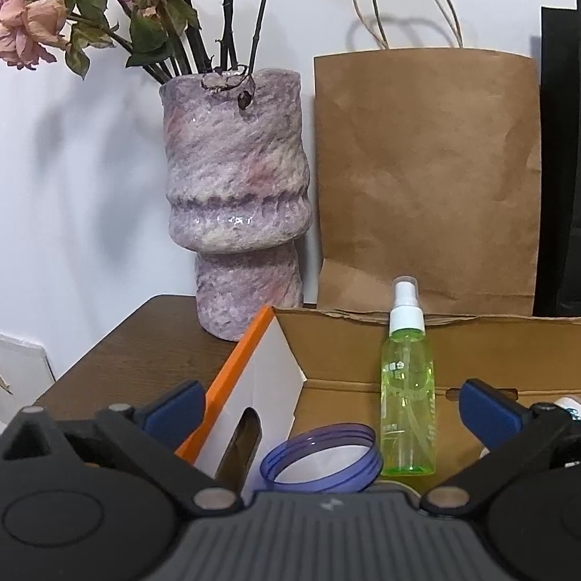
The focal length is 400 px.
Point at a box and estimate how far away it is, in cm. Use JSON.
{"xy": [302, 370], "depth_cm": 29.9}
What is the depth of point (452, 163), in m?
0.315
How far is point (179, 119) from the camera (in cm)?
28.1
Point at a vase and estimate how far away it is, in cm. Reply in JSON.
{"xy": [236, 165], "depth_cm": 29.0}
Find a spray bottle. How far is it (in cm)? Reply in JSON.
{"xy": [409, 433], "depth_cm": 20.9}
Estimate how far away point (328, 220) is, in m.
0.376
